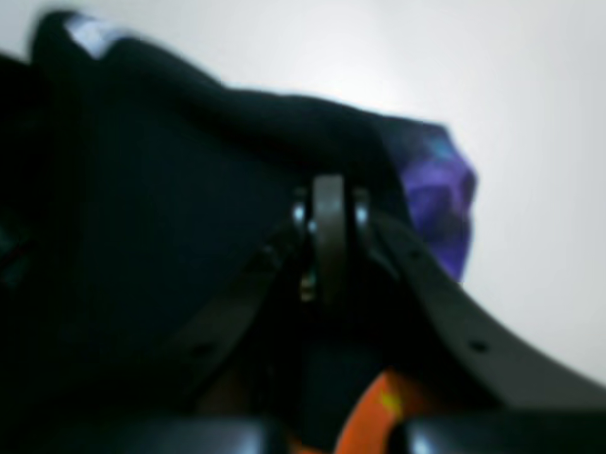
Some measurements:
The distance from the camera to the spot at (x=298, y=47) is 19.5 cm.
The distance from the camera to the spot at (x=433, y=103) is 17.5 cm.
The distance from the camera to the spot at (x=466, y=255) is 15.1 cm.
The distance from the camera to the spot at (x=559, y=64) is 17.2 cm.
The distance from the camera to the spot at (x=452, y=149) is 16.3 cm.
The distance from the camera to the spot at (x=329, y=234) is 9.6 cm.
